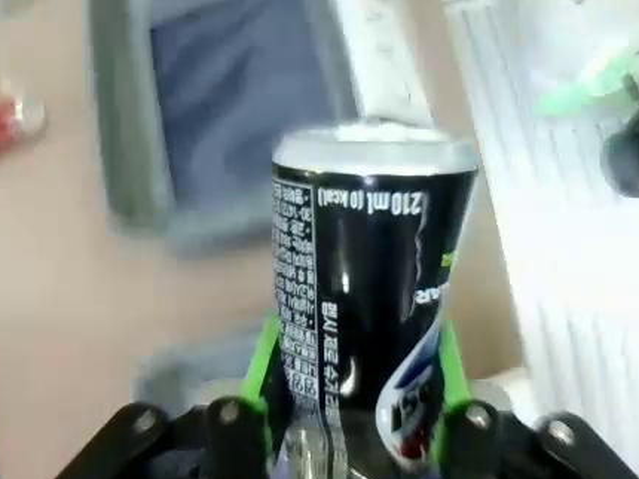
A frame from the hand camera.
Query: Pixel (250, 216) or the black-and-silver can seen at (372, 258), farther from camera?
Result: pixel (250, 216)
Query: Report the depth difference of pixel (508, 48) with respect to pixel (239, 438).
Result: ~490 mm
Query: Along the optical axis, what's the offset from pixel (581, 470) to pixel (176, 82)?
Result: ~423 mm
Query: Estimate the camera's range to pixel (60, 256).
Result: ~534 mm
Query: Estimate the distance from the camera to pixel (40, 347).
Result: ~530 mm
Query: Measure how far the black-and-silver can seen at (372, 258) and pixel (239, 438) are from each other.
Result: ~46 mm
